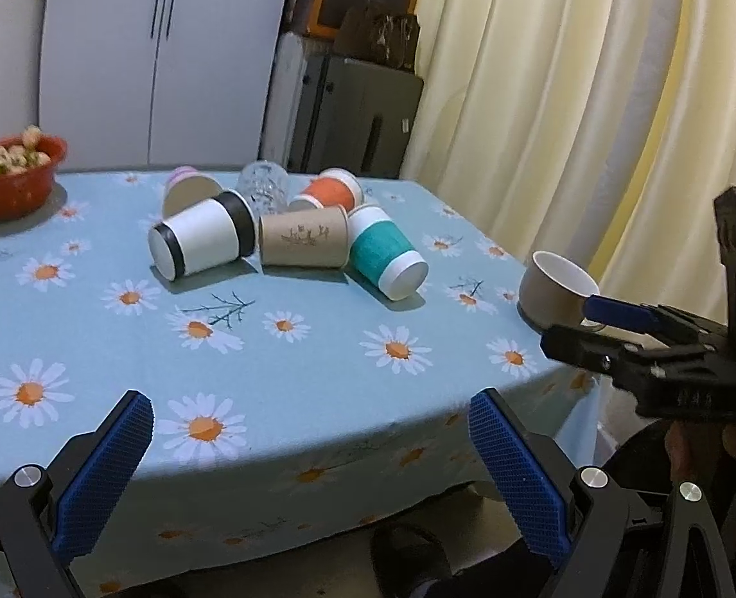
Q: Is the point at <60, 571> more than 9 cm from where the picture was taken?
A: No
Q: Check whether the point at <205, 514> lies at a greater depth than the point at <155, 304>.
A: No
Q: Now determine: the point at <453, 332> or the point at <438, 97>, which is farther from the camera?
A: The point at <438, 97>
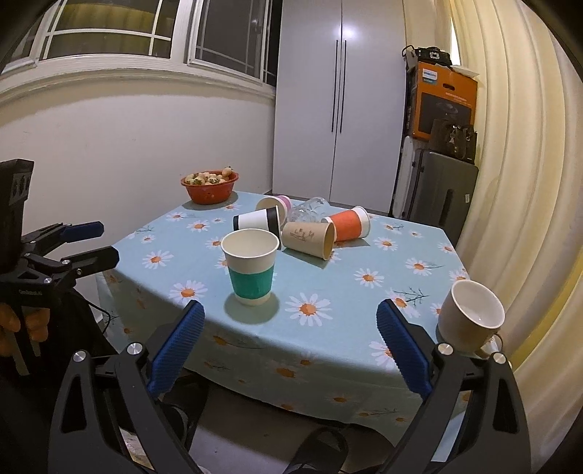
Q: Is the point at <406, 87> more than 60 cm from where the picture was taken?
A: Yes
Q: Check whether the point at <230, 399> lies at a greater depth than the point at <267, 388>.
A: Yes
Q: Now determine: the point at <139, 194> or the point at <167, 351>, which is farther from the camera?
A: The point at <139, 194>
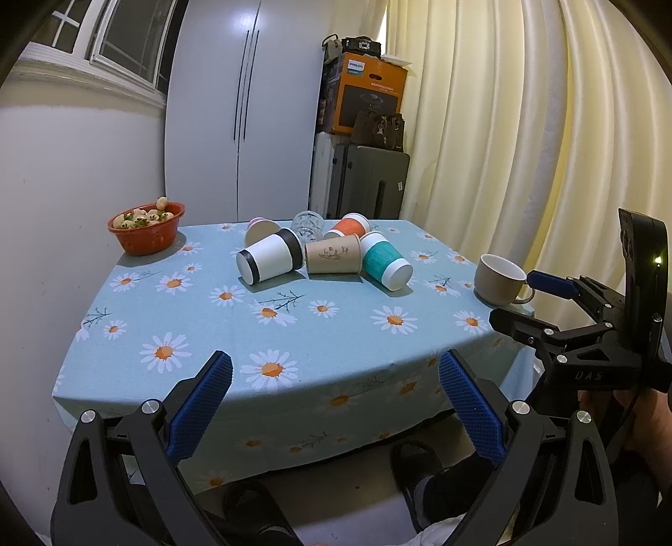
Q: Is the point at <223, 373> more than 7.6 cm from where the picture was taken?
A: Yes
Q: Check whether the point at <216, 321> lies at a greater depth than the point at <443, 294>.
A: No
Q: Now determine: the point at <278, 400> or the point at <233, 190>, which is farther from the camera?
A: The point at <233, 190>
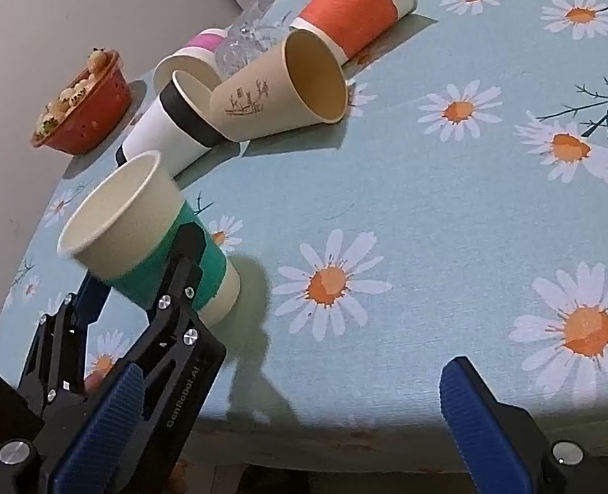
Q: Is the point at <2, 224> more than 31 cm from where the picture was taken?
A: Yes
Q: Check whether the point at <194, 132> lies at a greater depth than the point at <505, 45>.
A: Yes
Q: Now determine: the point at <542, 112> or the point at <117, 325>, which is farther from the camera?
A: The point at <117, 325>
